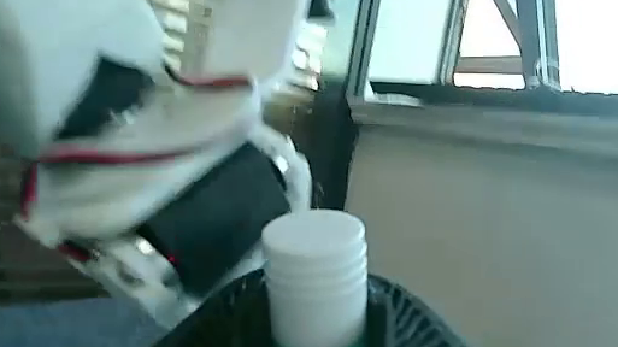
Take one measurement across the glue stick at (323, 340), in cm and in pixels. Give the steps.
True size ~ 1.8 cm
Endpoints: (276, 344), (363, 338)
Size in pixels = sqrt((363 - 276)**2 + (344 - 338)**2) = 87 px
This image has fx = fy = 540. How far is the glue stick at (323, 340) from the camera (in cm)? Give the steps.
Distance = focal length * true size / size in pixels = 540 * 1.8 / 87 = 11.2 cm
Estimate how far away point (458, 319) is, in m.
0.612
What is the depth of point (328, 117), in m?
0.725
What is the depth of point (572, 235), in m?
0.509
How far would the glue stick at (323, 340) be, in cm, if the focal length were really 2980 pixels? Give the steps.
Distance = focal length * true size / size in pixels = 2980 * 1.8 / 87 = 61.7 cm
